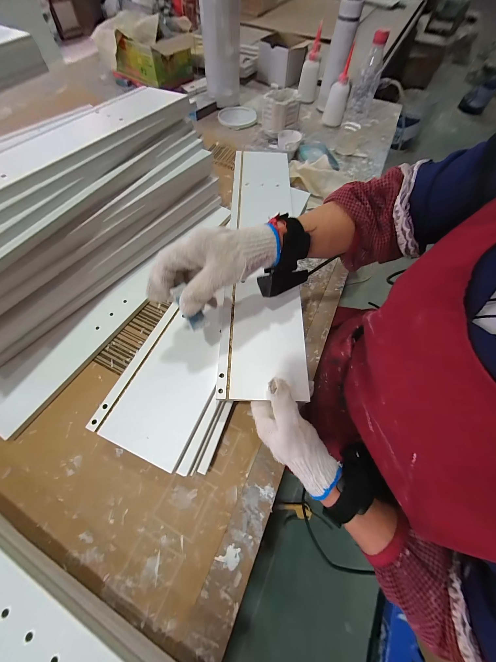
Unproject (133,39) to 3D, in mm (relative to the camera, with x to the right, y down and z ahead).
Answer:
(-344, -873, 676)

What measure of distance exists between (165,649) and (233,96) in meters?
1.221

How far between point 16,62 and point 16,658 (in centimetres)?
197.5

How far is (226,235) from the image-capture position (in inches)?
9.08

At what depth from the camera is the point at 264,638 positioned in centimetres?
75.7

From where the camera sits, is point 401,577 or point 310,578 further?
point 310,578

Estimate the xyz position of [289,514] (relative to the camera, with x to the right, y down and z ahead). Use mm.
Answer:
(167, 731, 901)

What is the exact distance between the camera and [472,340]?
138 millimetres

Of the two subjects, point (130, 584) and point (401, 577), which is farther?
point (130, 584)

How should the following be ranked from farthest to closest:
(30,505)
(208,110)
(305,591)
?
(305,591), (208,110), (30,505)

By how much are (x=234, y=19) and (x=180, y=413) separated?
40.12 inches

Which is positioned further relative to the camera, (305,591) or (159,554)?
(305,591)

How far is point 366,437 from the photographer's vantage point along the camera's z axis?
0.759 ft

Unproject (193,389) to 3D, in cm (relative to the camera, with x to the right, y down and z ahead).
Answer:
(-7.4, 7.8, 30.4)

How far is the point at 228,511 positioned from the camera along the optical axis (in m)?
0.292

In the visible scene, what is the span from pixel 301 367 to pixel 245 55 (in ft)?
4.219

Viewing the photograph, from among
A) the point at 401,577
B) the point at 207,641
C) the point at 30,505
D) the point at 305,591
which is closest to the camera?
the point at 401,577

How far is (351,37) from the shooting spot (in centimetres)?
61.5

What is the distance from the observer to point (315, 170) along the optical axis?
1.719ft

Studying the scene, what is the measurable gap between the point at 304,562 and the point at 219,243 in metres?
1.177

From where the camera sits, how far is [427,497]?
14.9 centimetres

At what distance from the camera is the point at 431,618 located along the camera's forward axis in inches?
7.70

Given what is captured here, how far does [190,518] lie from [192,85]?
122.7 cm
